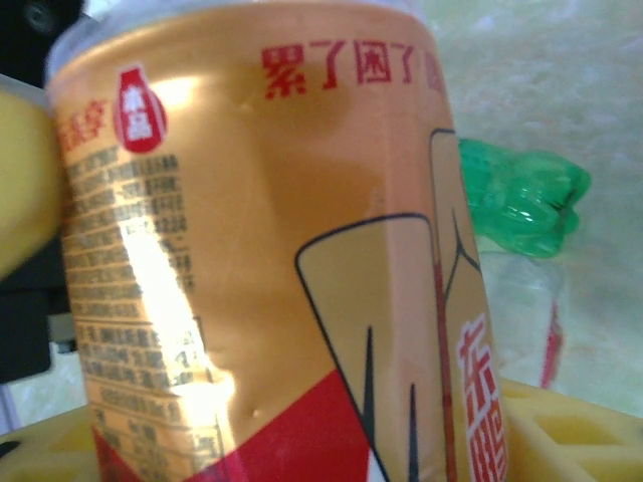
Operator: the point at [571, 370] or the point at [455, 272] nearer to camera
Robot: I'd say the point at [455, 272].
Operator: Which is more close to camera, the point at [82, 264] or the point at [590, 274]?
Robot: The nearer one is the point at [82, 264].
Operator: Judge whether the point at [492, 157] lies more than 40 centimetres away from the camera. (yes/no)
Robot: No.
Operator: From the camera, how far is the point at [609, 165]? [centimeters]
Robot: Close to 24.9 centimetres.
Operator: How long would a straight line from the point at [475, 328] to the point at [609, 165] be? [centimeters]
Robot: About 24.5 centimetres, straight-line.
Operator: The point at [590, 274] and the point at [455, 272]: distance? [centimeters]
Robot: Close to 21.1 centimetres.
Operator: distance from camera to the point at [475, 328]? [centimeters]
Robot: Its depth is about 7.1 centimetres.
